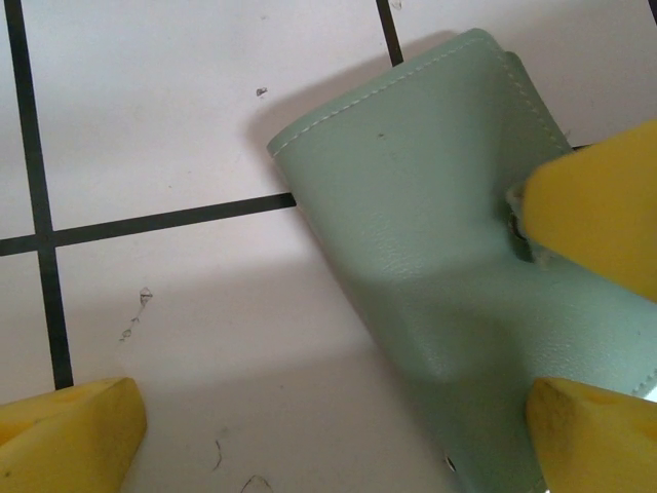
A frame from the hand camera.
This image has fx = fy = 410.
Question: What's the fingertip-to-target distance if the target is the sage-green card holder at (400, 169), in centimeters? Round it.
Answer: 6cm

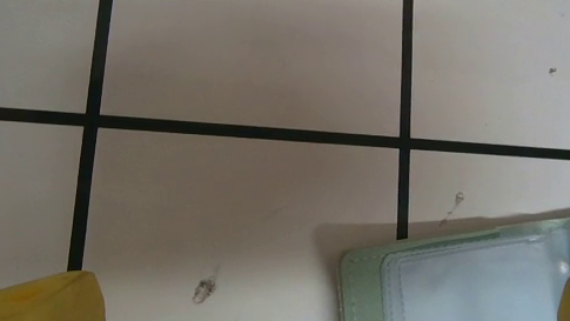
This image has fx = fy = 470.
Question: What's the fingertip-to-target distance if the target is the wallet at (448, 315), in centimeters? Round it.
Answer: 8cm

